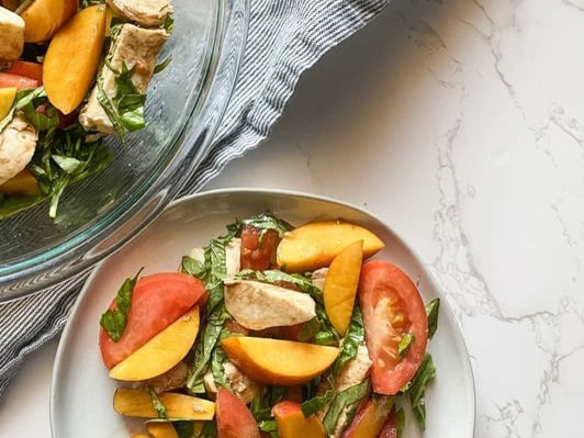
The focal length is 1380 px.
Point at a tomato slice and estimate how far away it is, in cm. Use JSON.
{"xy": [392, 324], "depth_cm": 69.3}
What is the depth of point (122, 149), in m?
0.65
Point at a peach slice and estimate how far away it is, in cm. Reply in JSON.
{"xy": [279, 359], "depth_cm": 68.0}
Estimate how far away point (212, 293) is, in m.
0.69
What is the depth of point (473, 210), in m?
0.74
